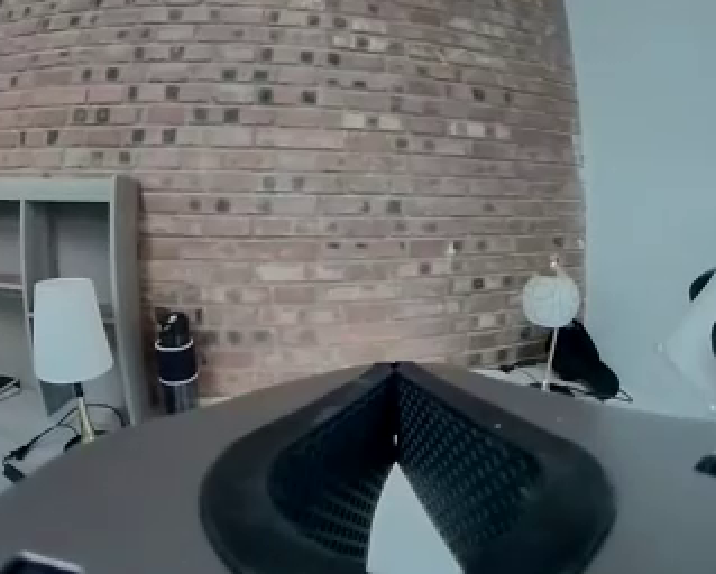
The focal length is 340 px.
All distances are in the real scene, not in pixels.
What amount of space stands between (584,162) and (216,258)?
3.948 ft

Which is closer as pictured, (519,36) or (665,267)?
(665,267)

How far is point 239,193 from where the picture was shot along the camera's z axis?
81.9 centimetres

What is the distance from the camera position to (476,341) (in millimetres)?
1010

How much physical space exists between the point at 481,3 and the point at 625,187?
76.9 centimetres

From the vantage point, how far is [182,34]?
27.61 inches

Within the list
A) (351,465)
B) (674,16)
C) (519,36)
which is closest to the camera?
(351,465)

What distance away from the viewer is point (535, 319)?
2.376ft

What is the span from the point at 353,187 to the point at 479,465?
0.85 meters

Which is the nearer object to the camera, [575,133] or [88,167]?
[88,167]

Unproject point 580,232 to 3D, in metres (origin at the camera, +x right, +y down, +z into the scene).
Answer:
(0.759, -0.160, 1.010)

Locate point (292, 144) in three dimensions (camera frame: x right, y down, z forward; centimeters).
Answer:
(-17.4, -36.0, 81.3)

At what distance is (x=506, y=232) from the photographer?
0.96 m

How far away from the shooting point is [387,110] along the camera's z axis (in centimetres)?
83.2

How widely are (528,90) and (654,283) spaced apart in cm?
72.6

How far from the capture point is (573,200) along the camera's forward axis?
98.3 centimetres

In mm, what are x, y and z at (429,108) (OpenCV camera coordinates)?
(200, -499, 848)

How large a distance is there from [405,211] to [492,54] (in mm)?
595

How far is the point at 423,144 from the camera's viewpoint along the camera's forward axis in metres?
0.87

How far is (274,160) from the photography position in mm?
815

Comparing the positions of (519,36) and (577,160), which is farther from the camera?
(577,160)

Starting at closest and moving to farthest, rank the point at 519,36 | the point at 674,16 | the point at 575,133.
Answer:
the point at 674,16, the point at 519,36, the point at 575,133

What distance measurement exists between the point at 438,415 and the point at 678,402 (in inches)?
45.36
